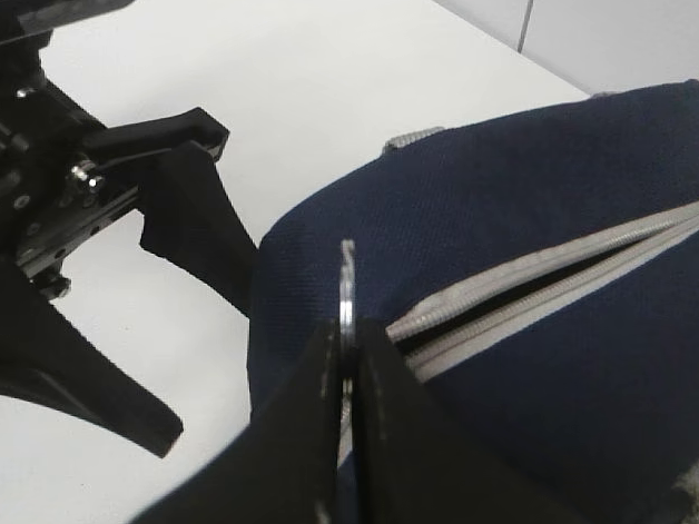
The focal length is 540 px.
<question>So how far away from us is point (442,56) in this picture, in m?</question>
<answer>0.578 m</answer>
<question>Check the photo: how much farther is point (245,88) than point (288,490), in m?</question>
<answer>0.512 m</answer>
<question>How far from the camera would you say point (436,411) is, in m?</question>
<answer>0.083 m</answer>
